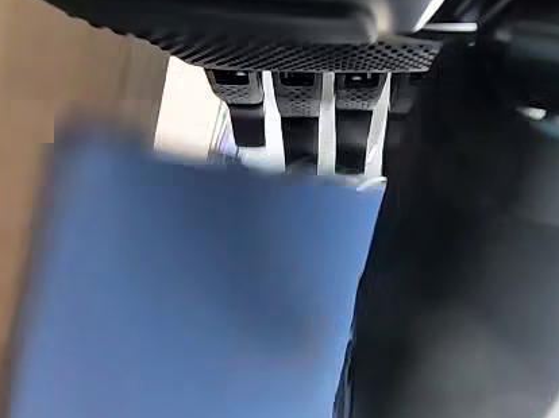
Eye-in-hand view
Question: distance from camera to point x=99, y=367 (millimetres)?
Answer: 150 millimetres.

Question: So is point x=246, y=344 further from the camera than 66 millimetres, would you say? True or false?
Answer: True.

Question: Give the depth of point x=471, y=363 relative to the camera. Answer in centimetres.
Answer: 5.3 centimetres.

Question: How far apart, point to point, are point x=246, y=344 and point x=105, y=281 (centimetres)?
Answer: 5.1 centimetres.

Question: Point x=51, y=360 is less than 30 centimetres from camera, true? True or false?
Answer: True.

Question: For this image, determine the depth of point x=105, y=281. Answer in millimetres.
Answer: 144 millimetres.

